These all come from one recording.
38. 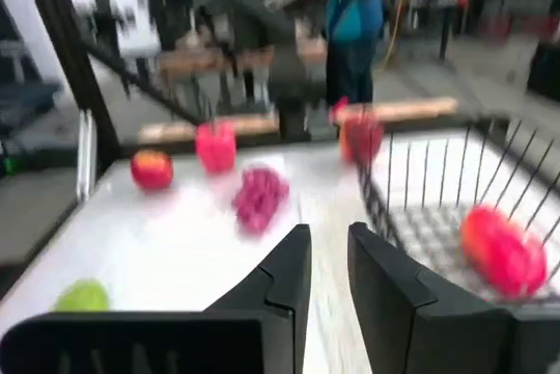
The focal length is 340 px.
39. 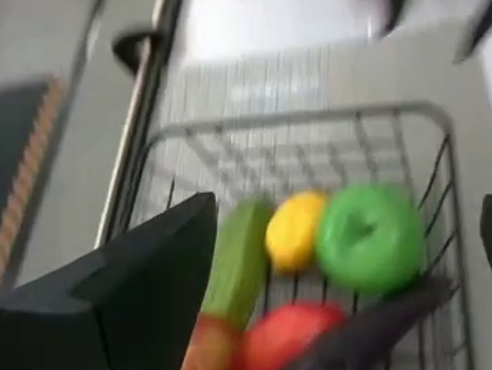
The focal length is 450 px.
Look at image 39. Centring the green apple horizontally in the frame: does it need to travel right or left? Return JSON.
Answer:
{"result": "left"}
